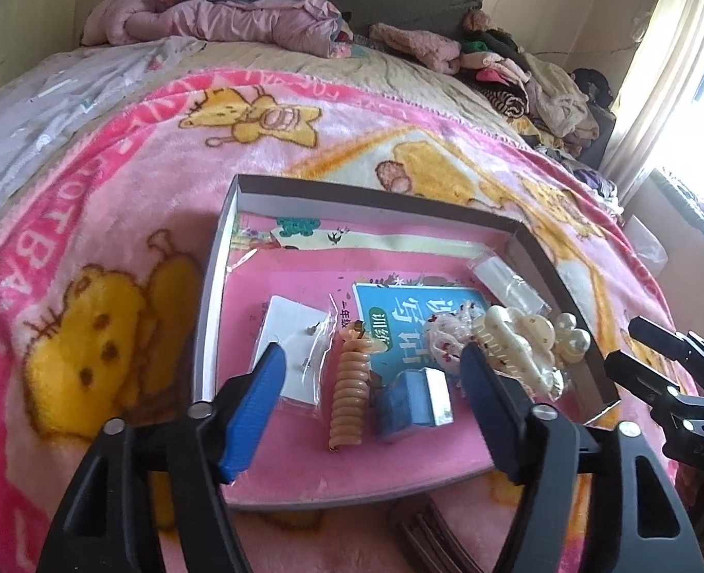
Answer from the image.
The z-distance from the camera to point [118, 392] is 5 in.
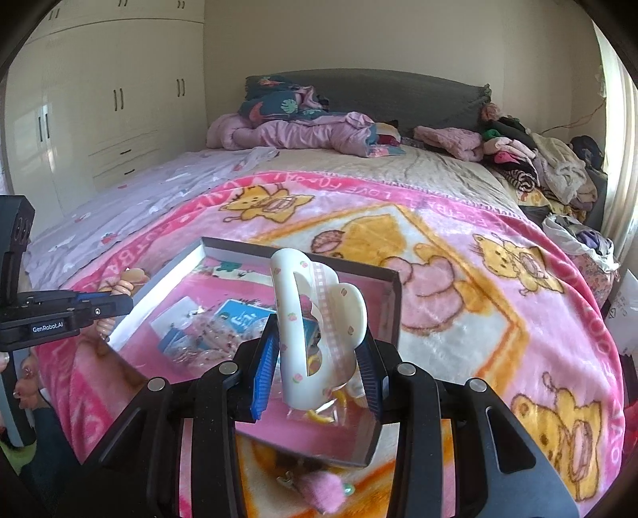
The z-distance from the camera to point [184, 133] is 84 in.
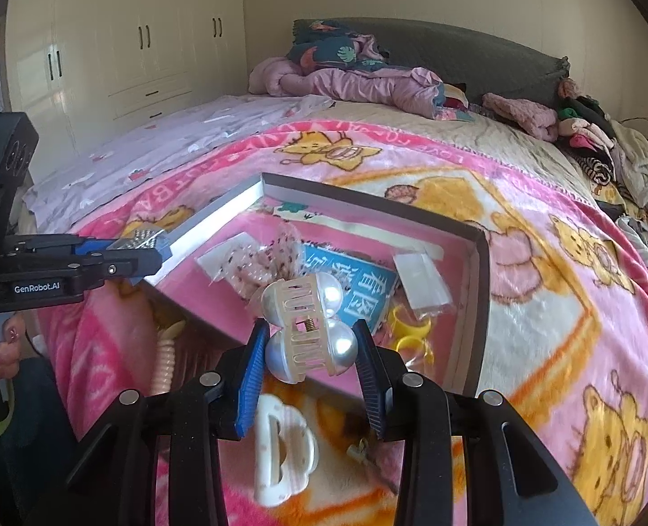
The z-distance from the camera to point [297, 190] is 14 in.
